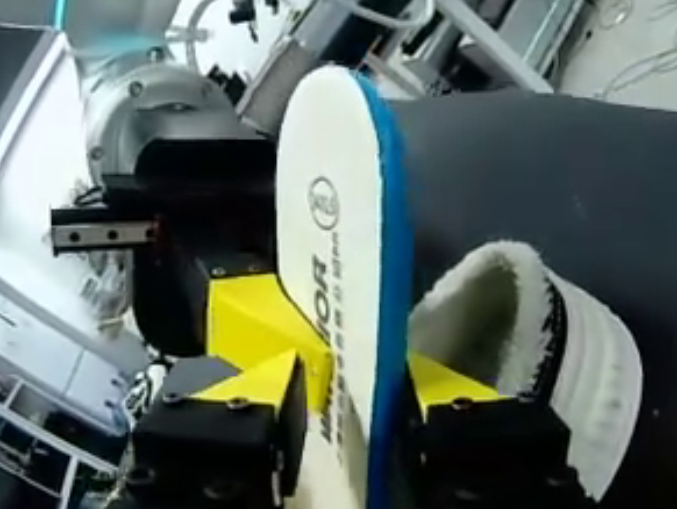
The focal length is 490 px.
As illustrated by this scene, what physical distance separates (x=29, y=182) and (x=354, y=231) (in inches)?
203.51

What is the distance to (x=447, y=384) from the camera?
0.337 ft

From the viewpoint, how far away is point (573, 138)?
0.213 metres

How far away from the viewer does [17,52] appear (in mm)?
3605

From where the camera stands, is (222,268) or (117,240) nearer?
(222,268)

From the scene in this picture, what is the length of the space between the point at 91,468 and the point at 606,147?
391.2 centimetres

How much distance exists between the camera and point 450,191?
29.1 centimetres

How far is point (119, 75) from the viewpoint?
28.2cm

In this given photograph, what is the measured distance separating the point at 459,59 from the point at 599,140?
1.839m

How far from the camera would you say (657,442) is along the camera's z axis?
115mm

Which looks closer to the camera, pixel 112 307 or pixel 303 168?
pixel 303 168

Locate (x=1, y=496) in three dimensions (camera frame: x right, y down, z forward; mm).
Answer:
(-2083, 1615, 2273)

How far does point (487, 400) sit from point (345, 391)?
0.036 meters

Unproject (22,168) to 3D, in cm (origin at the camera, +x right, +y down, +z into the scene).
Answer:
(-316.6, -73.6, 412.9)

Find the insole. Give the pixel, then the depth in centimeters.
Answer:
[331, 214], 11.5 centimeters

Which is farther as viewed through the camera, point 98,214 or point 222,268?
point 98,214

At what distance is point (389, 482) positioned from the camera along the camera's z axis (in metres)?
0.108

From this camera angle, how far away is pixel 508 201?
237 mm
